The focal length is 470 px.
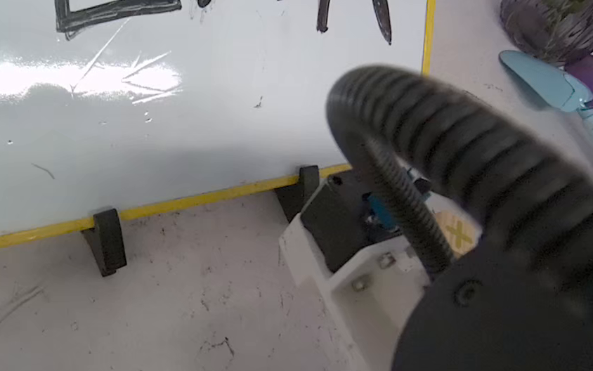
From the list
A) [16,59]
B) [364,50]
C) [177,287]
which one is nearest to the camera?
[16,59]

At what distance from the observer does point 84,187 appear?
9.41 inches

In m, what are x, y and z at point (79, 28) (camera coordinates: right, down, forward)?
(-0.109, -0.074, 0.228)

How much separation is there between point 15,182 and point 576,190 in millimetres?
233

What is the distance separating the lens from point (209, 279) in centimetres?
28.9

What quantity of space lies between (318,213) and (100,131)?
0.126 m

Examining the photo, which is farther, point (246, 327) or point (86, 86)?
point (246, 327)

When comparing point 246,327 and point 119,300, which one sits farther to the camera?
point 246,327

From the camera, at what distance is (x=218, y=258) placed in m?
0.300

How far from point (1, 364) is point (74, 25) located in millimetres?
165

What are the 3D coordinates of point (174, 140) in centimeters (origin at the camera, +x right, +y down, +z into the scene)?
(-7.1, -2.4, 26.8)

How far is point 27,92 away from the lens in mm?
216

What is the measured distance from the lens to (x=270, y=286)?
309 millimetres

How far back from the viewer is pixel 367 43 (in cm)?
34.1

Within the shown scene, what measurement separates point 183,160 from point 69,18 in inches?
3.62

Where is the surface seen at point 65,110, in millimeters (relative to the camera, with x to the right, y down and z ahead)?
(-118, -37, 228)

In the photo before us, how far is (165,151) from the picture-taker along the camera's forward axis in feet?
0.871

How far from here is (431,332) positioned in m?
0.105

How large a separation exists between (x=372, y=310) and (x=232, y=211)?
15.1 cm

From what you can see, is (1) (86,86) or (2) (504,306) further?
(1) (86,86)

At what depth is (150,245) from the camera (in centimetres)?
28.0

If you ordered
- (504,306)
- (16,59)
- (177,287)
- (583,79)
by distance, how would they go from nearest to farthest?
(504,306) → (16,59) → (177,287) → (583,79)

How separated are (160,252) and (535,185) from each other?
0.252 m
